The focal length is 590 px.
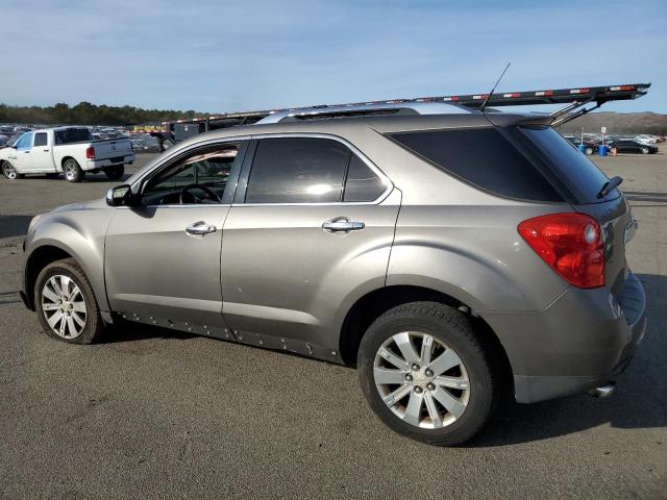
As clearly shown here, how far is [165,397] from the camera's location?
3.85 m

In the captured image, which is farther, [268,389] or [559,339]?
[268,389]

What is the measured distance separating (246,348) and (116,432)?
4.69 feet

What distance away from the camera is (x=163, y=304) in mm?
4195

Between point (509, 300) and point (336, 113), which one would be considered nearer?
point (509, 300)

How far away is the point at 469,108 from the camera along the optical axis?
3.51m

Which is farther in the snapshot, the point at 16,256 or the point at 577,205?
the point at 16,256

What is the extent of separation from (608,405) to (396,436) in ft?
4.52

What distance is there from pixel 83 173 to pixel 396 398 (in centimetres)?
1869

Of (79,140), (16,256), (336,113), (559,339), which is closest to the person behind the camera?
(559,339)

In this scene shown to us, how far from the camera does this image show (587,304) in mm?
2855

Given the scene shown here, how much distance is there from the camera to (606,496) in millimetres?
2752

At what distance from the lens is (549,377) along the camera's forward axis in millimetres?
2949

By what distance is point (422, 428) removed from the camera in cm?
321

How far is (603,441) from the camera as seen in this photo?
3.24 meters

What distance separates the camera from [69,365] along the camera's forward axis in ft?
14.4

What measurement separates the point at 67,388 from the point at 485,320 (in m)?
2.83

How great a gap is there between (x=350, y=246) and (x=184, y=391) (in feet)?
5.20

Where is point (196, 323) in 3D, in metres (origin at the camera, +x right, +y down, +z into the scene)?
(-0.96, 0.51, 4.12)

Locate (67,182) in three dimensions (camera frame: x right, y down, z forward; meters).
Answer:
(-8.99, -2.27, 19.94)

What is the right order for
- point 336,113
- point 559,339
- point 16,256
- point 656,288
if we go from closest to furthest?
point 559,339
point 336,113
point 656,288
point 16,256

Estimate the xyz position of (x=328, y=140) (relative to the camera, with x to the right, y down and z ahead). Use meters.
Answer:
(-0.03, -0.67, 3.59)

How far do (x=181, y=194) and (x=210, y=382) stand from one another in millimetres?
1488
